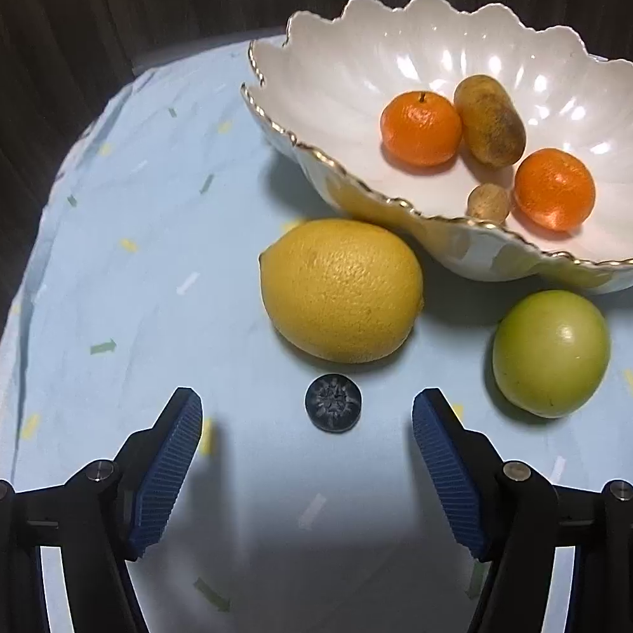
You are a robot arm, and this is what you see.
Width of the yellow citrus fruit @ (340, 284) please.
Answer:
approximately 5.6 cm
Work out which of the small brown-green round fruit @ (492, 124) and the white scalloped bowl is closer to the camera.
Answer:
the small brown-green round fruit
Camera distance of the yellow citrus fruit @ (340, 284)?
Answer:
approximately 12.3 cm
